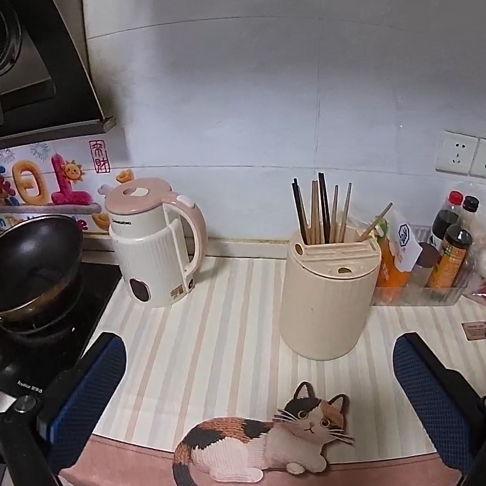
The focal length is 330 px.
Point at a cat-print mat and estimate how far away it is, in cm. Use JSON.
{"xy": [272, 437], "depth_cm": 43.3}
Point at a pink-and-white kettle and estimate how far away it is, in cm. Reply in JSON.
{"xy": [155, 246], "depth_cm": 57.0}
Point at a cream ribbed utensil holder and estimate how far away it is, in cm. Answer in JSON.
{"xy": [327, 294], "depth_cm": 44.5}
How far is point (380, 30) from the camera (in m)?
0.454
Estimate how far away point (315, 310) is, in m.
0.471
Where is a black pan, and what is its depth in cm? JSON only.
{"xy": [25, 267], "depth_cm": 62.2}
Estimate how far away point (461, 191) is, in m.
0.630
